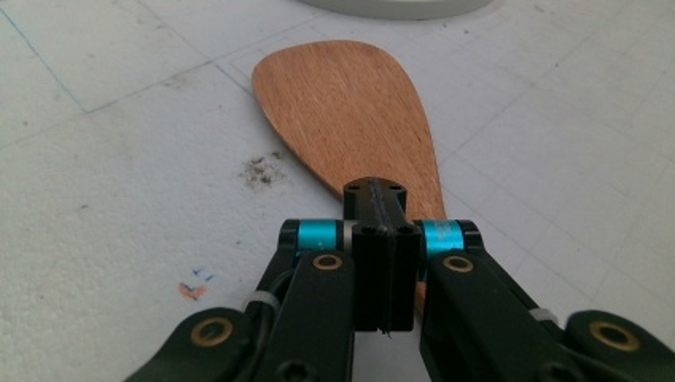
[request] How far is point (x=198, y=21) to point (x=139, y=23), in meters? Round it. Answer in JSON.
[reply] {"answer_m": 0.03}
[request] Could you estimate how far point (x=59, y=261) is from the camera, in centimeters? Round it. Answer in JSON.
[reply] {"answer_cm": 11}
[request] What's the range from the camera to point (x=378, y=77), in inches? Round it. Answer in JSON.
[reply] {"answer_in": 7}
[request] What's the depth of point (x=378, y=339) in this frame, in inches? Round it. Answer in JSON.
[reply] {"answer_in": 4}
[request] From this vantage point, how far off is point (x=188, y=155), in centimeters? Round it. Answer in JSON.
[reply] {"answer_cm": 14}
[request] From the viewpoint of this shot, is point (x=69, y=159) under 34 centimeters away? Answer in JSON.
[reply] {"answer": true}
